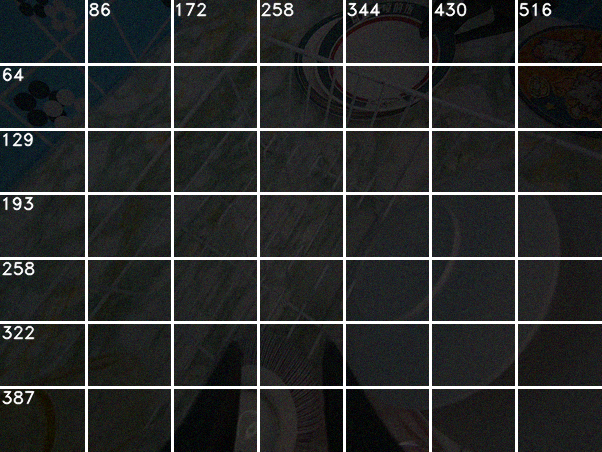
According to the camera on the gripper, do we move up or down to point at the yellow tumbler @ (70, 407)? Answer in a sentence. Go down.
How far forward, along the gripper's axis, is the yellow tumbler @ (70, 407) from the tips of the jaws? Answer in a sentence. It's 4.3 centimetres.
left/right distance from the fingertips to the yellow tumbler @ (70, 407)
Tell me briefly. 14.9 centimetres left, approximately.
